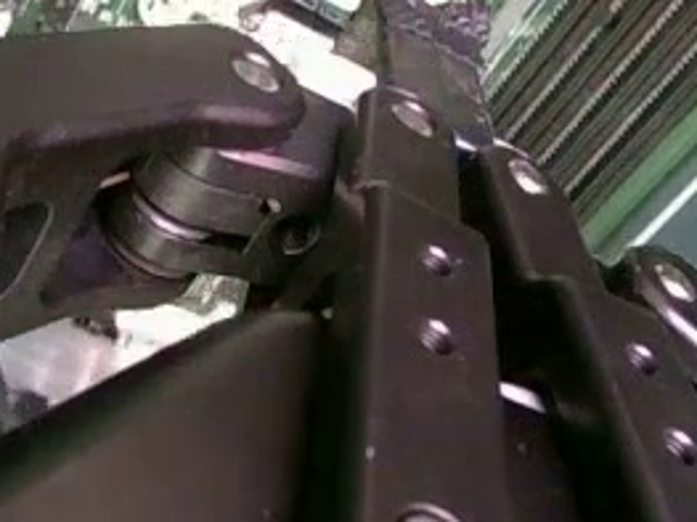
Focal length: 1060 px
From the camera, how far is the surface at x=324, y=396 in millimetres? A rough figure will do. ~81mm
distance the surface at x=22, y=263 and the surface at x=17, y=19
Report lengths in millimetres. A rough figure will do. ~125mm
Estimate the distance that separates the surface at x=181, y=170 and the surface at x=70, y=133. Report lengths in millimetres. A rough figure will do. ~18mm
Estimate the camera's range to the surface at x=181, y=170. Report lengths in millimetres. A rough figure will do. ~106mm
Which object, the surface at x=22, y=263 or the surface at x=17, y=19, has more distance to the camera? the surface at x=17, y=19
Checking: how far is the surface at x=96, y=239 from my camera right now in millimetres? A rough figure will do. ~109mm
